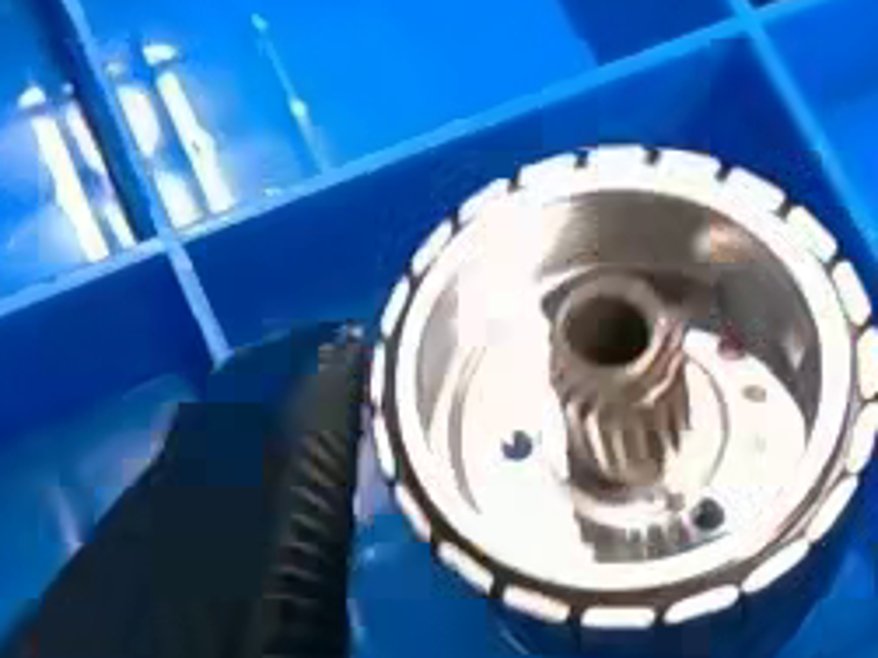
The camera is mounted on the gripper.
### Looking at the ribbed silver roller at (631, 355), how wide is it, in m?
0.036 m

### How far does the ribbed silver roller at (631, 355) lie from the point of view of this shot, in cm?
10.4 cm

